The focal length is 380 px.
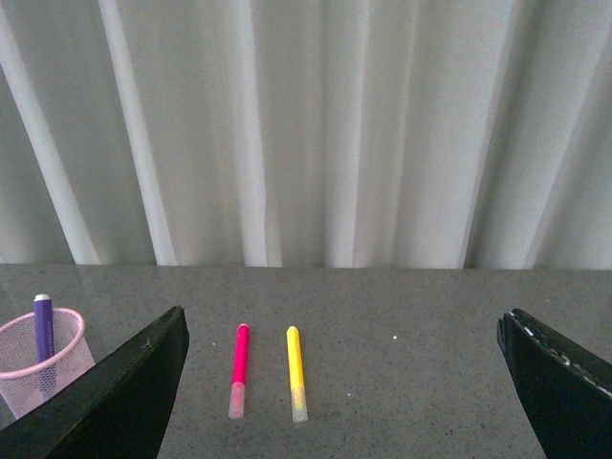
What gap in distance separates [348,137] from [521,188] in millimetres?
288

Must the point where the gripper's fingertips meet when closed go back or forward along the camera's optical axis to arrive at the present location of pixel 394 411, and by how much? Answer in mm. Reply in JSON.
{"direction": "forward", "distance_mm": 307}

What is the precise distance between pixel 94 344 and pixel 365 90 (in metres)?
0.496

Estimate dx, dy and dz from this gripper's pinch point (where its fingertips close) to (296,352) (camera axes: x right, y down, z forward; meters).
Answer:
(-0.019, 0.123, 0.368)

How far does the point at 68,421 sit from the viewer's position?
0.204 ft

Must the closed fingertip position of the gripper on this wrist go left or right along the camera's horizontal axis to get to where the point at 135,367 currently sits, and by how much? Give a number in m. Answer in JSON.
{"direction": "left", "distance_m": 0.042}

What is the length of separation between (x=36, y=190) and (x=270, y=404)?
0.531m

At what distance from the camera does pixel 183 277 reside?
0.634m

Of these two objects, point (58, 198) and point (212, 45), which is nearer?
point (212, 45)

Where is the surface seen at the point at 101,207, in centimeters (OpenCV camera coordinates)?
(-34.4, -4.6, 63.7)

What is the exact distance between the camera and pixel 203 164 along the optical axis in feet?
1.980

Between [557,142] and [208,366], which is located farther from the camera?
[557,142]

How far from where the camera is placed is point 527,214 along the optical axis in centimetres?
60.4

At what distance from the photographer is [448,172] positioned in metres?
0.587

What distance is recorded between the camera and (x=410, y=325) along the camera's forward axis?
52.6 cm

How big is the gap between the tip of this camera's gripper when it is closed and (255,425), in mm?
348

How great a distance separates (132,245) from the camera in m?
0.705

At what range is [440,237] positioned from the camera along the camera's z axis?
2.122ft

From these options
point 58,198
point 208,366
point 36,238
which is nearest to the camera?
point 208,366

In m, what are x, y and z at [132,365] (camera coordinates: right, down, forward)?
(-0.035, 0.026, 0.076)

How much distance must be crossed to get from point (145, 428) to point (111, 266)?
2.165 ft

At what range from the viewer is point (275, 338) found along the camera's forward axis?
19.92 inches

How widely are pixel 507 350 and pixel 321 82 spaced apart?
20.11 inches

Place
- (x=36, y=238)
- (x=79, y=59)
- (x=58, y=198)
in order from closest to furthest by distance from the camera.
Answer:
(x=79, y=59) → (x=58, y=198) → (x=36, y=238)

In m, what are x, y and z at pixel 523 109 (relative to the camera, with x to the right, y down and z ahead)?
(0.314, -0.180, 0.546)

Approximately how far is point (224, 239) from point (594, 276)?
2.078 feet
